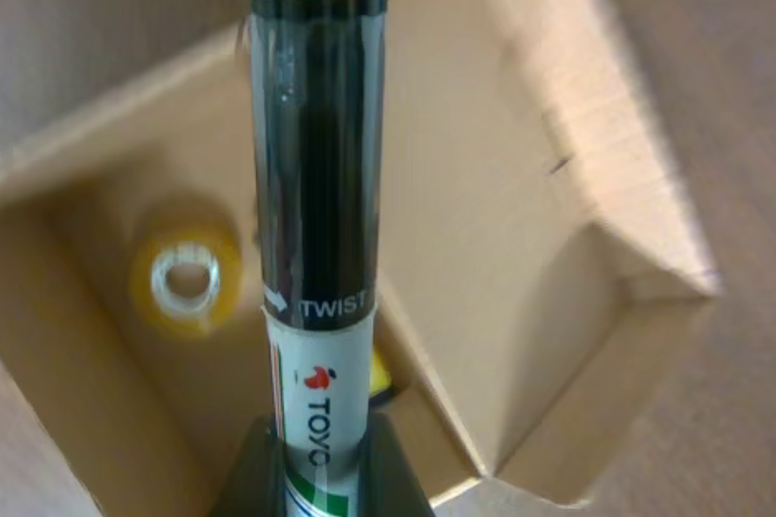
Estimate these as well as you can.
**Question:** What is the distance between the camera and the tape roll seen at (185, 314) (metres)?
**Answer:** 0.283 metres

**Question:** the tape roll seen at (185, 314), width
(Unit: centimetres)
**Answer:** 5.5 centimetres

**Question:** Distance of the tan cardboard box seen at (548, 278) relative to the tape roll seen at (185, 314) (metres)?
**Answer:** 0.181 metres

